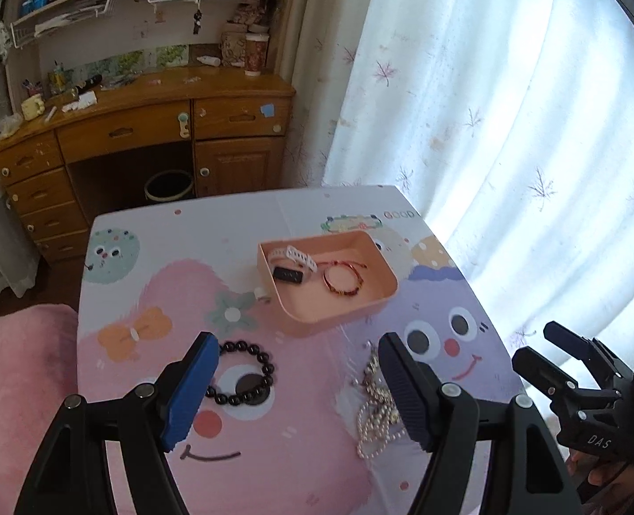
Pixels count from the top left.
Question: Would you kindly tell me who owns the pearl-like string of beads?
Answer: Can't tell from the photo

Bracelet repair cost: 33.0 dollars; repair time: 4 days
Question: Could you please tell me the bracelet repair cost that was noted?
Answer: 33.0 dollars

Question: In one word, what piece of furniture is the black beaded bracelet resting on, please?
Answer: Table

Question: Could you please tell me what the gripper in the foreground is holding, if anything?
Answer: Nothing, it's empty

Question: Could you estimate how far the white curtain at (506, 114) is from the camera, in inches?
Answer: Approximately 14.0 inches.

